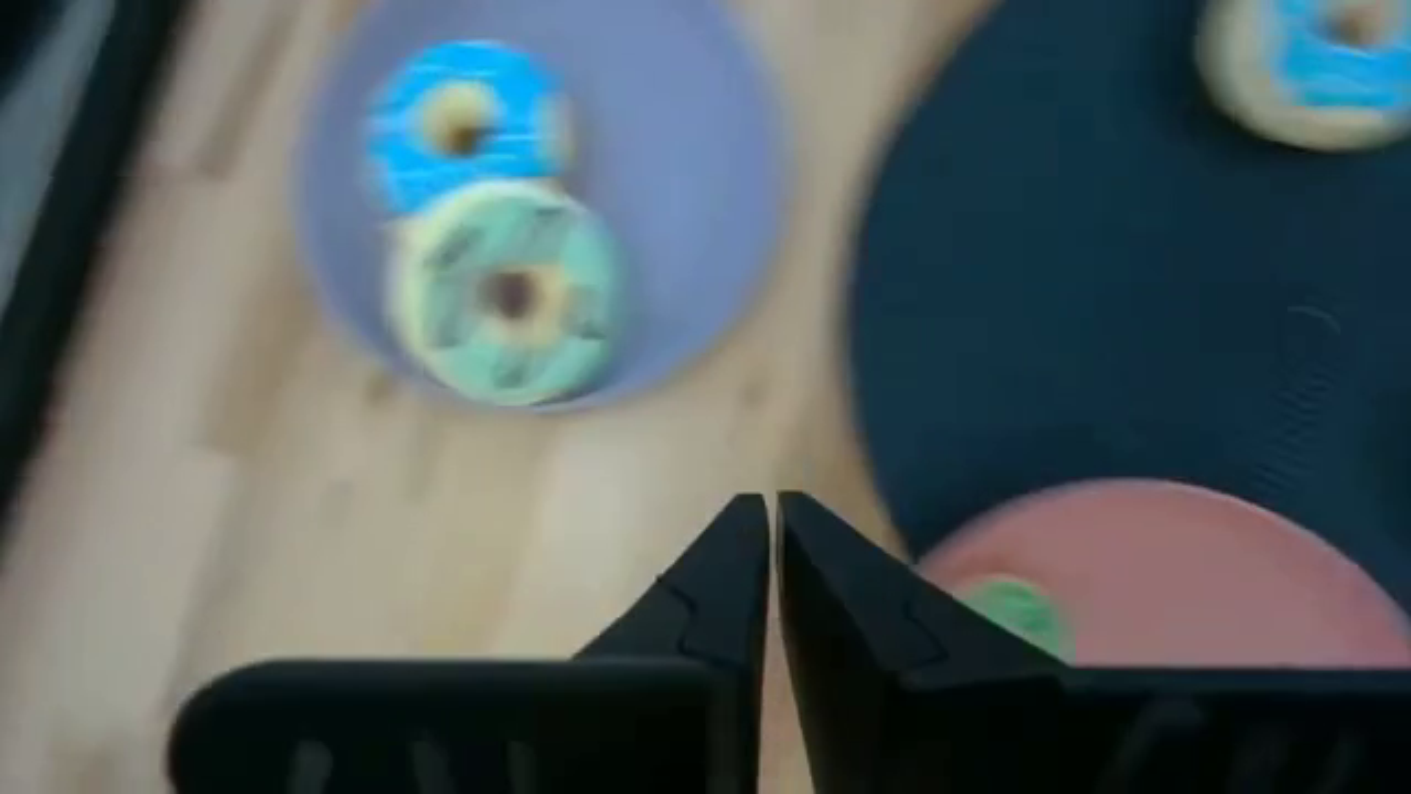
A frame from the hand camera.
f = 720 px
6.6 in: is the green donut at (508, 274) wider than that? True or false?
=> False
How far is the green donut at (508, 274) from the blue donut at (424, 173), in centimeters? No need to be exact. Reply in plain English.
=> Straight-line distance, the green donut at (508, 274) to the blue donut at (424, 173): 6 cm.
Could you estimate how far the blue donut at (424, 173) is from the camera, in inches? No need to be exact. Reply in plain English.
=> Seen from the camera, the blue donut at (424, 173) lies at a depth of 11 in.
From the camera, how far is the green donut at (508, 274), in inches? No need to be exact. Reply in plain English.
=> Along the camera's viewing axis, the green donut at (508, 274) is 10 in out.
